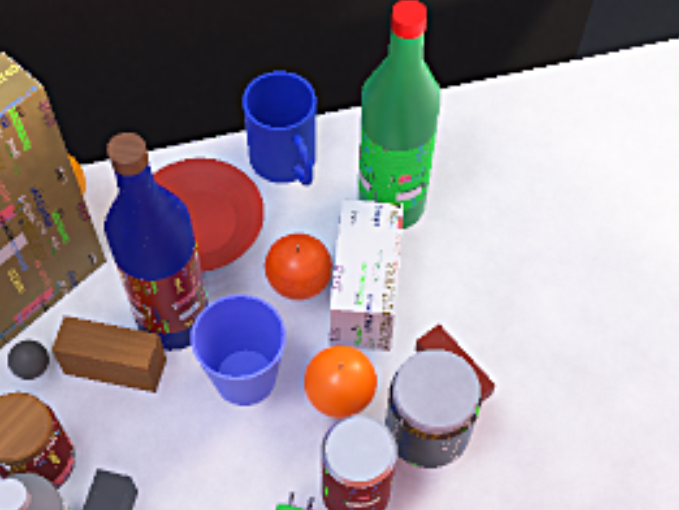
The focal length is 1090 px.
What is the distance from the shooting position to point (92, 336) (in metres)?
1.06

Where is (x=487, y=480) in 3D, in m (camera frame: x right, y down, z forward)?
(0.144, 0.219, 1.052)

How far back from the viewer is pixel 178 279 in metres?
1.00

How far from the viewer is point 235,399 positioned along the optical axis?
1067mm

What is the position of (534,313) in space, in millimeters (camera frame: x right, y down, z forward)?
(204, 62, 1143)

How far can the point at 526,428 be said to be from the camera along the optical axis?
1079 mm

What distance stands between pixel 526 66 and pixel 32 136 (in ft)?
3.23

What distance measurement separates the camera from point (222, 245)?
46.25 inches

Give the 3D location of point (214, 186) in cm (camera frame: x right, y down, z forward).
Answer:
(-13.7, -7.5, 120.9)

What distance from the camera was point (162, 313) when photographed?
1.04 meters

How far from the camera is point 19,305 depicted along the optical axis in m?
1.09

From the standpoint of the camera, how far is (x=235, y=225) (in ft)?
3.90

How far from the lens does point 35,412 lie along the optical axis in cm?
97.6
